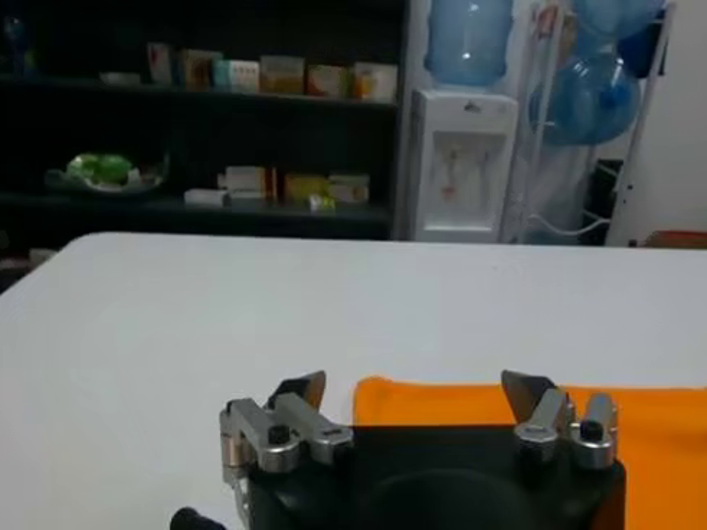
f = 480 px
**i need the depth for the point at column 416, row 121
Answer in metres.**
about 1.51 m

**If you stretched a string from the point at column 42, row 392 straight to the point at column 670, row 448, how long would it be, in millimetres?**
about 405 mm

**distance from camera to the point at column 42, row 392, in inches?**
about 13 in

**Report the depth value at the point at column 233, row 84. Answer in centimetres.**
about 163 cm

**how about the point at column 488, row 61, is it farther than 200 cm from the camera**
no

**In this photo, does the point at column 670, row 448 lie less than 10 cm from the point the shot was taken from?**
no

